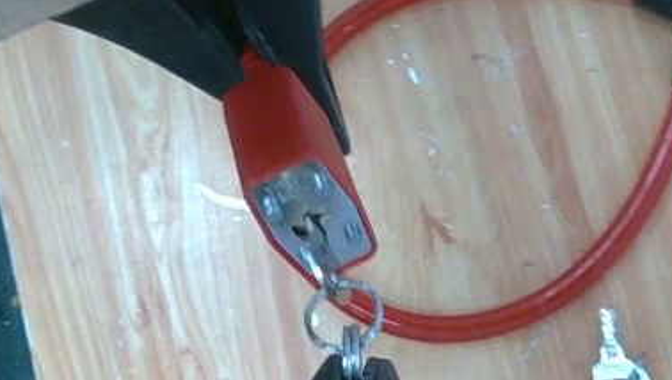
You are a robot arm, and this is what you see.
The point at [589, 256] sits 34.0cm from the camera.
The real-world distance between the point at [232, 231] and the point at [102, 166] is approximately 7.3cm.
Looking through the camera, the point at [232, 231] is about 37.1cm away.
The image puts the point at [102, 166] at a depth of 38.6cm.
